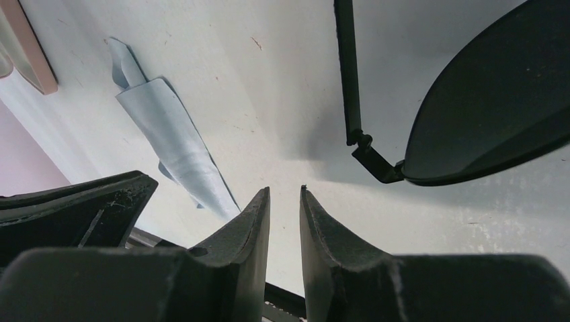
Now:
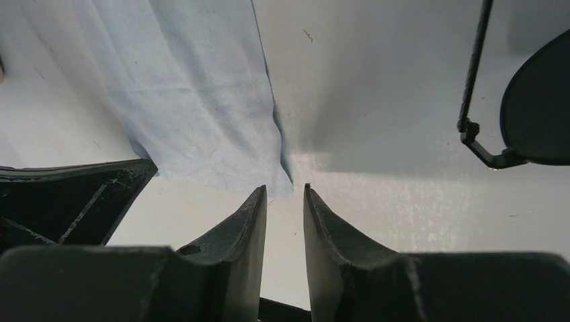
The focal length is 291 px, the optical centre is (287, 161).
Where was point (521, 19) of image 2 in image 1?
[439, 19]
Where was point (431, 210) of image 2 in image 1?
[393, 213]
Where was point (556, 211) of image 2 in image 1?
[513, 221]
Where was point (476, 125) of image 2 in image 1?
[368, 137]
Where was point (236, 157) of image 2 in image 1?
[224, 155]
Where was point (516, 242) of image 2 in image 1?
[480, 251]
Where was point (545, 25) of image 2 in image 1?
[463, 24]
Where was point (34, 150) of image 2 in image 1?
[87, 145]
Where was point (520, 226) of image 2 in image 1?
[481, 235]
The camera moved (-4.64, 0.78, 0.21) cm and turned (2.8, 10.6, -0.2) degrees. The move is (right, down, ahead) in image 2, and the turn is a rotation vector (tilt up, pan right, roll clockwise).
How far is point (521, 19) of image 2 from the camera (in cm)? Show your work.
Same point in image 1: (439, 19)
Lens distortion: small
Corrected for the turn = (439, 19) rotated by (-2.8, -10.6, 0.2) degrees = (374, 46)
Disparity in x = 374 - 521 = -147 px
Pixels from centre = 374 - 287 = 87 px
Depth = (focal length × move right - pixels from centre × move ahead) / disparity = (291 × (-4.64) - 87 × 0.21) / (-147) = (-1350.24 - 18.27) / (-147) = -1368.51 / (-147) = 9.3 cm
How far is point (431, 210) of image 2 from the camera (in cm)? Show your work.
Same point in image 1: (393, 213)
Lens distortion: small
Corrected for the turn = (393, 213) rotated by (-2.8, -10.6, 0.2) degrees = (336, 225)
Disparity in x = 336 - 431 = -95 px
Pixels from centre = 336 - 287 = 49 px
Depth = (focal length × move right - pixels from centre × move ahead) / disparity = (291 × (-4.64) - 49 × 0.21) / (-95) = (-1350.24 - 10.29) / (-95) = -1360.53 / (-95) = 14.3 cm
